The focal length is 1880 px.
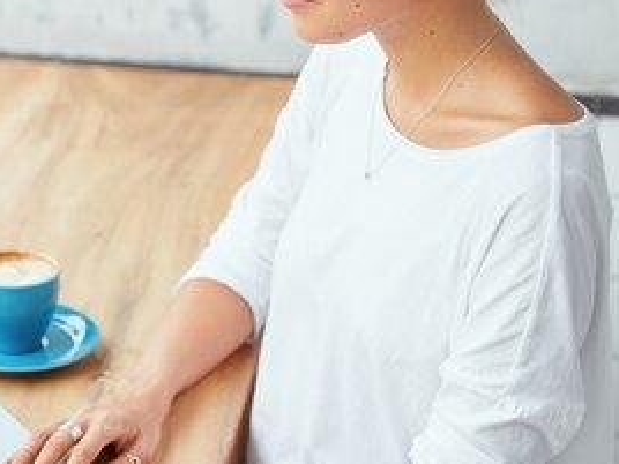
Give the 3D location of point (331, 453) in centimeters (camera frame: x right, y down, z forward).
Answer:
(2, 21, 182)

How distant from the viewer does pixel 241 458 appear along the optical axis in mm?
1980

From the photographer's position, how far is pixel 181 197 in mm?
2293

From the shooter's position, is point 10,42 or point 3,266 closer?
point 3,266

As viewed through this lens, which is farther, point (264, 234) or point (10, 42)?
point (10, 42)

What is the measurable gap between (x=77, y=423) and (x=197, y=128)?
87cm

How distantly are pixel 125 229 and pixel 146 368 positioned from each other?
380 mm

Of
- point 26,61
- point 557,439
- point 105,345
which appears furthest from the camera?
point 26,61

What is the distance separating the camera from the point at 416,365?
172 cm

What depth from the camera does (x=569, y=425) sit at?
64.3 inches

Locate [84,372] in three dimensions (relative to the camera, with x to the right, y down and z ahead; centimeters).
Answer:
(-22, 14, 186)

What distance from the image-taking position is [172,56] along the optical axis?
106 inches

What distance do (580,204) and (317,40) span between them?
28 cm

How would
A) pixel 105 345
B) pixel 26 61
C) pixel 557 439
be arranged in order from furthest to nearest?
pixel 26 61
pixel 105 345
pixel 557 439

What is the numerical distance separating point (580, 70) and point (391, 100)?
2.88 ft

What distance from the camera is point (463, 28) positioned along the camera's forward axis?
5.69ft

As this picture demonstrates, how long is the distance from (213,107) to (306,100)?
2.10 feet

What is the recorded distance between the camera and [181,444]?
177 centimetres

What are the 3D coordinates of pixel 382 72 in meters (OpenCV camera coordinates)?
(0.07, -0.16, 1.86)

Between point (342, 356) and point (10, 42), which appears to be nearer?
point (342, 356)

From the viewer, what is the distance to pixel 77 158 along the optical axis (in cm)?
237

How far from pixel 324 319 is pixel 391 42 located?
0.27 m

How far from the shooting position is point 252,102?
2595 mm
